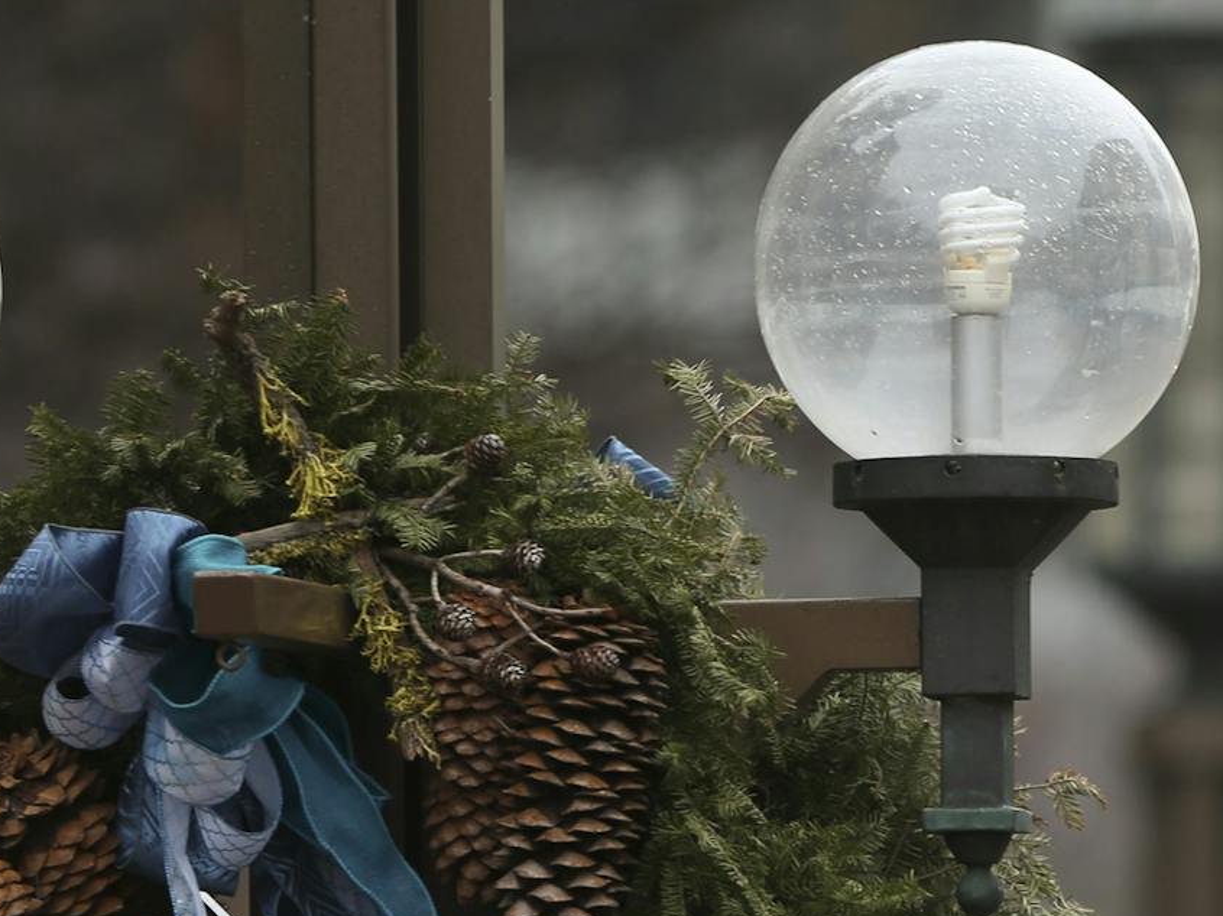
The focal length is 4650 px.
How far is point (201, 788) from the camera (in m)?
2.962
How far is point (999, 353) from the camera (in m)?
2.919
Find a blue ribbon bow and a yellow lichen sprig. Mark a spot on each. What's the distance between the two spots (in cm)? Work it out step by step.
Blue ribbon bow: pixel (314, 882), depth ≈ 305.5 cm
Yellow lichen sprig: pixel (396, 668), depth ≈ 293.1 cm
Offset across the image ≈ 15.0 cm
Depth offset = 305.5 − 293.1 = 12.4 cm
Straight-line distance = √(offset across the image² + depth offset²) = √(15.0² + 12.4²) = 19.5 cm
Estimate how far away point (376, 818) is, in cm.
300.7
